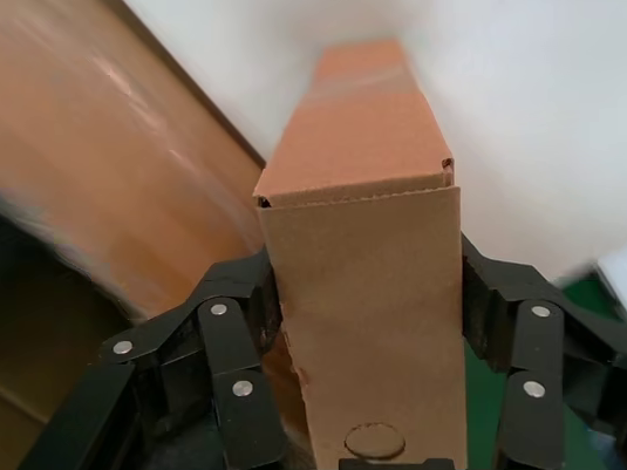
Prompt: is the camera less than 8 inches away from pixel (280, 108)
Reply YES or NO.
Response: NO

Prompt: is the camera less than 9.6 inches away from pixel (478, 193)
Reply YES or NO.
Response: NO

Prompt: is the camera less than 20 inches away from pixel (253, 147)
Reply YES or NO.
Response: YES

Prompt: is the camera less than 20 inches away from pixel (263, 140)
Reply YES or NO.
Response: YES

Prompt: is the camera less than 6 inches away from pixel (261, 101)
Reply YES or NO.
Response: NO

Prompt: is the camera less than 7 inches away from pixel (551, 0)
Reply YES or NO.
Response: NO

